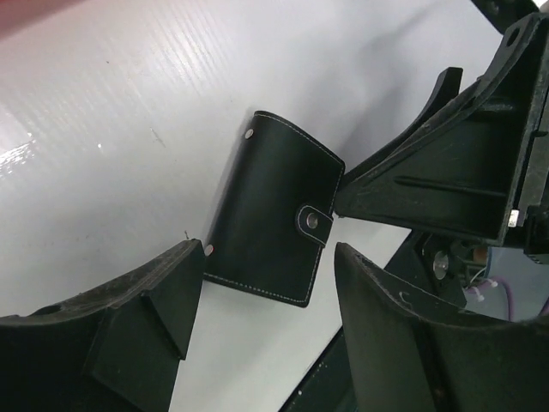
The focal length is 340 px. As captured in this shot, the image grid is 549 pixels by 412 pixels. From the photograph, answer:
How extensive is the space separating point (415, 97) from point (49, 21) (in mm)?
295

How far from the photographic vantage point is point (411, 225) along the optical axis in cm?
17.2

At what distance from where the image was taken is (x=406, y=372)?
6.3 centimetres

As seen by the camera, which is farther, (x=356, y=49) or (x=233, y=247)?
(x=356, y=49)

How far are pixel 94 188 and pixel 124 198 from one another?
0.014 meters

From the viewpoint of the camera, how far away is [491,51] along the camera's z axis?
426mm

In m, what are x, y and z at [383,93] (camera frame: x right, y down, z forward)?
(0.095, -0.099, 0.291)

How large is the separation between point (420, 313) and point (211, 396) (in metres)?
0.171

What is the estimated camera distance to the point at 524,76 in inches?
5.63

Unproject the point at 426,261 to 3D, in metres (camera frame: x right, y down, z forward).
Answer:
(0.147, 0.053, 0.323)

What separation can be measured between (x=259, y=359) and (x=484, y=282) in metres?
0.338

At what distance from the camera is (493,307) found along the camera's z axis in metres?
0.434

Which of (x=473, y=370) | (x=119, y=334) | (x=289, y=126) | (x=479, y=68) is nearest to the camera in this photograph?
(x=473, y=370)

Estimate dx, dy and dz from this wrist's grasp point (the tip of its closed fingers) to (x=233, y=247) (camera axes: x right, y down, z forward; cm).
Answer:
(-1.8, 0.6, 3.7)

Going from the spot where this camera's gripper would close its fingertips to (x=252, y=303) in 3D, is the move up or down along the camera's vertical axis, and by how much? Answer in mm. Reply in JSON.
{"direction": "down", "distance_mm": 45}

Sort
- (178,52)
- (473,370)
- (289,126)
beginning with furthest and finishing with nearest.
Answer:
(289,126) → (178,52) → (473,370)

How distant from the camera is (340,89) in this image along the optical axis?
259mm

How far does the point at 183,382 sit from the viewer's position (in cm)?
18.7

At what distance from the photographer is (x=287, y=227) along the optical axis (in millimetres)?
204

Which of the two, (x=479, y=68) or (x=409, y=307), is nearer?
(x=409, y=307)

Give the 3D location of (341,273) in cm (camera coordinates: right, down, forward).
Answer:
(2.5, 2.5, 12.5)

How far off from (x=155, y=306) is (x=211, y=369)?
128mm

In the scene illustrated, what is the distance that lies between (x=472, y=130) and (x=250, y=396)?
7.89 inches

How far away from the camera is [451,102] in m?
0.166

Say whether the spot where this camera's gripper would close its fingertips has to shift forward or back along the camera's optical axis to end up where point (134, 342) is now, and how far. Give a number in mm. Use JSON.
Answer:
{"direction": "back", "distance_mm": 71}

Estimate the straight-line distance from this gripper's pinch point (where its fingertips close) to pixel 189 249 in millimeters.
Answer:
36
